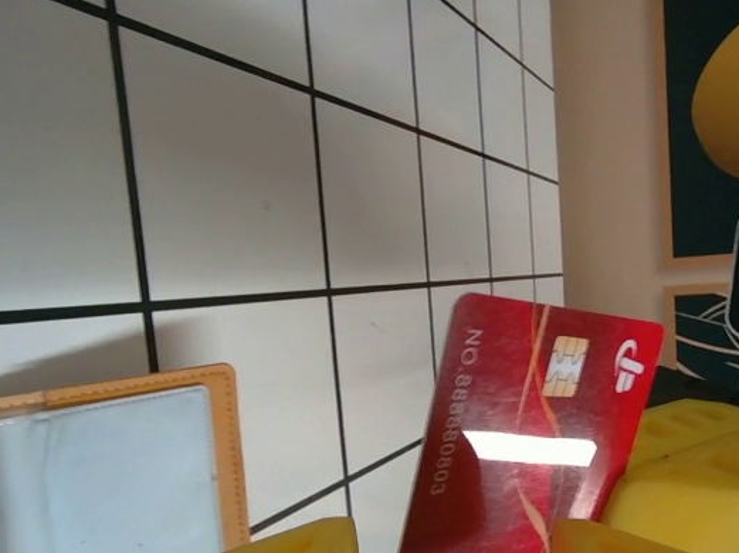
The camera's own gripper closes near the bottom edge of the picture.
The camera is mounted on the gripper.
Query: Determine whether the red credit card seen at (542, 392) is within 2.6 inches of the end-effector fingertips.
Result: Yes
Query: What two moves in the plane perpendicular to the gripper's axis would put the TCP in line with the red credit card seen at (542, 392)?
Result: Right by 0.6 inches and up by 0.8 inches
